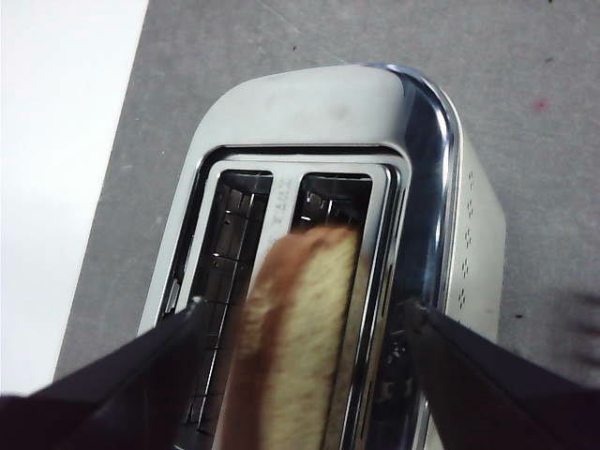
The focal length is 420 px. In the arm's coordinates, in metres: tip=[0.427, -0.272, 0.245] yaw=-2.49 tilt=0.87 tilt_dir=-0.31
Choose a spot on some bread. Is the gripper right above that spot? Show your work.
Bread: pixel (282, 375)
Where the gripper would land: (326, 314)
Offset right in the picture ≈ -0.010 m
Offset up in the picture ≈ -0.019 m
Picture right, in the arm's axes = (cos(yaw), sin(yaw)) = (cos(-2.49), sin(-2.49)) = (-0.795, -0.606)
Picture up, in the arm's axes = (-sin(yaw), cos(yaw)) = (0.606, -0.795)
Move = offset right × picture right + offset up × picture up = -0.010 × (-0.795, -0.606) + (-0.019) × (0.606, -0.795) = (-0.004, 0.021) m
New position = tip + move = (0.427, -0.272) + (-0.004, 0.021) = (0.423, -0.251) m
Distance to move = √((-0.004)² + 0.021²) = 0.021 m
Lined up (within 0.02 m)? 0.021 ≥ 0.02, so no
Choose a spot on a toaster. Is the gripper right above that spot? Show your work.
Toaster: pixel (361, 147)
Where the gripper would land: (326, 314)
Offset right in the picture ≈ 0.001 m
Offset up in the picture ≈ 0.076 m
Picture right, in the arm's axes = (cos(yaw), sin(yaw)) = (cos(-2.49), sin(-2.49)) = (-0.795, -0.606)
Picture up, in the arm's axes = (-sin(yaw), cos(yaw)) = (0.606, -0.795)
Move = offset right × picture right + offset up × picture up = 0.001 × (-0.795, -0.606) + 0.076 × (0.606, -0.795) = (0.045, -0.061) m
New position = tip + move = (0.427, -0.272) + (0.045, -0.061) = (0.472, -0.333) m
Distance to move = √(0.045² + (-0.061)²) = 0.076 m
Lined up (within 0.02 m)? 0.076 ≥ 0.02, so no
